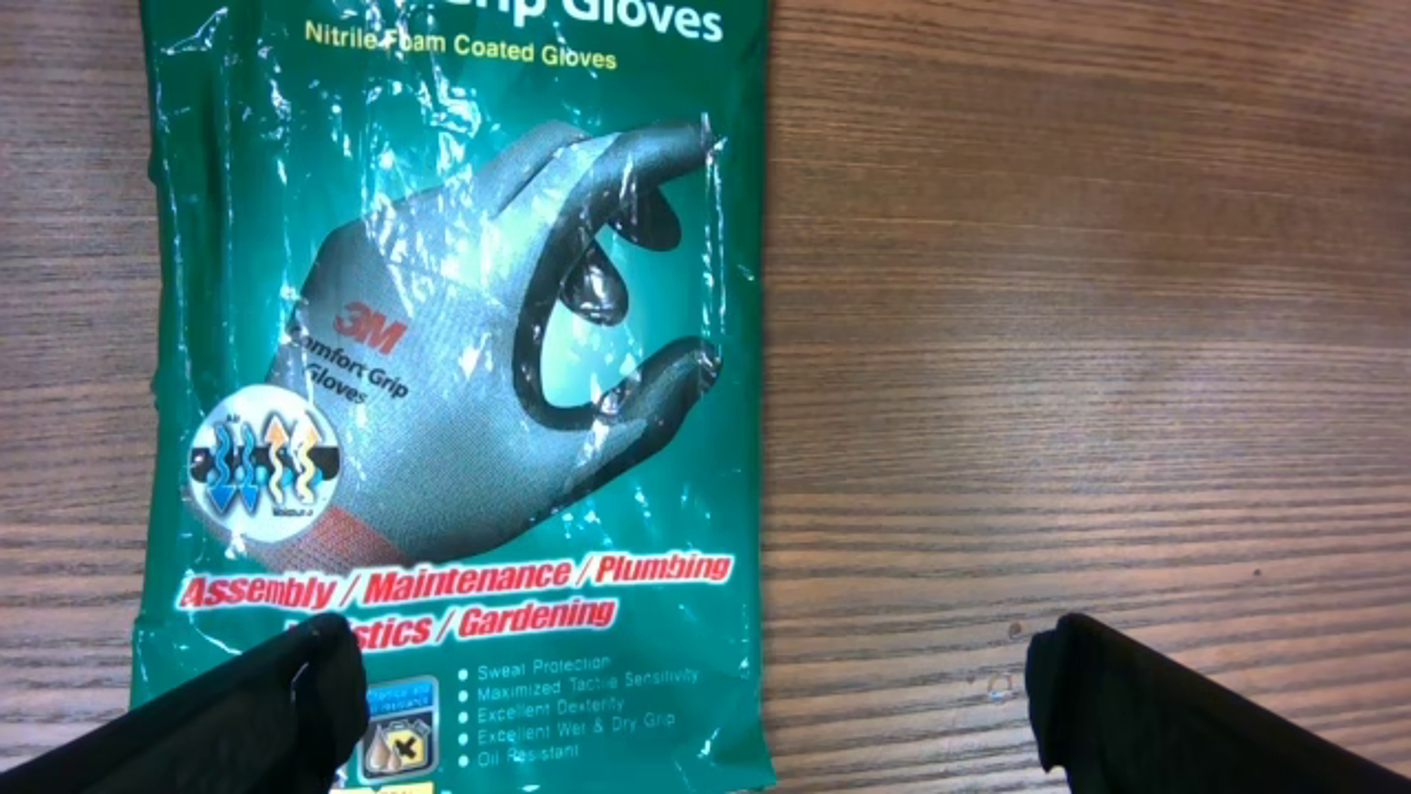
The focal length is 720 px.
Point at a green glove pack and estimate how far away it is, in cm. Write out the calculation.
Position in the image: (457, 173)
Edge pixels: (157, 396), (759, 396)
Size in the image = 759 - 157 = 602 px
Actual size ≈ 12.9 cm
Depth = focal length · actual size / size in the image = 720 · 12.9 / 602 = 15.4 cm
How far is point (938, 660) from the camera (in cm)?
20.1
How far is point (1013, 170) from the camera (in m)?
0.206
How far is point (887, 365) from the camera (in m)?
0.196
